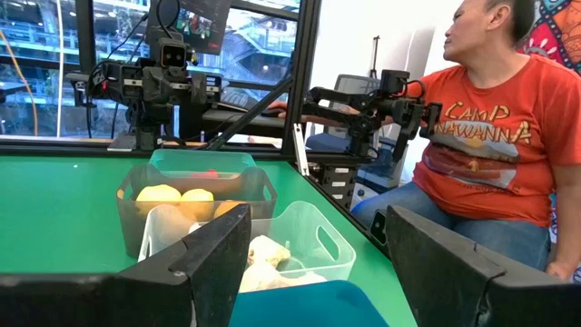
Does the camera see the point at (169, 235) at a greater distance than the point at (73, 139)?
No.
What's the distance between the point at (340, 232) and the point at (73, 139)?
25.8 inches.
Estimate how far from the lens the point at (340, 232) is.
19.8 inches.
